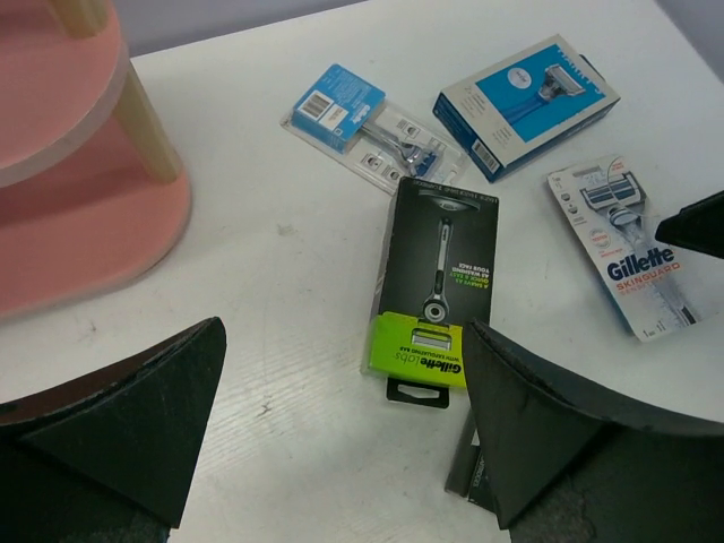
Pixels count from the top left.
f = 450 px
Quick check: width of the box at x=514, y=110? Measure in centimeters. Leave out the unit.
11.3

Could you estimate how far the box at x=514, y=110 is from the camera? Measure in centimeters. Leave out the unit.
48.5

